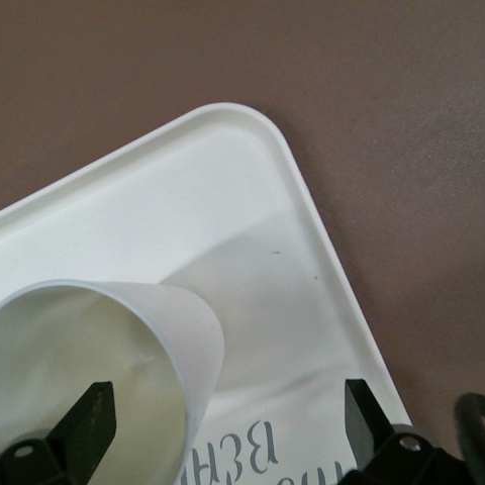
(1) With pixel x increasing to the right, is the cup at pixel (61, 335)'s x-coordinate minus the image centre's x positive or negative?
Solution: negative
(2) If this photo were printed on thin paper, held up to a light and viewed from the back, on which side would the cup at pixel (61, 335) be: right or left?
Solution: right
